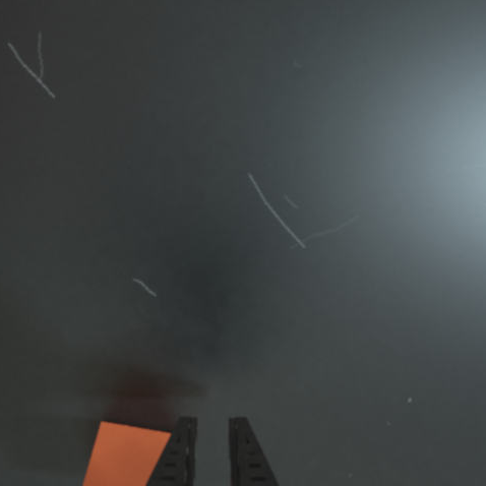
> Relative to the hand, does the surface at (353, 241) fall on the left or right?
Right for the surface at (353, 241).
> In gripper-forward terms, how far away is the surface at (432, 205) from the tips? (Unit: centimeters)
Close to 1.2cm.
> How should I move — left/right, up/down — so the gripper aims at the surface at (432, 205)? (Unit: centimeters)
6.7cm right and 7.6cm up to line up with the surface at (432, 205).
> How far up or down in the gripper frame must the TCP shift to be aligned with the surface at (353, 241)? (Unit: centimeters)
You need 6.4cm up.
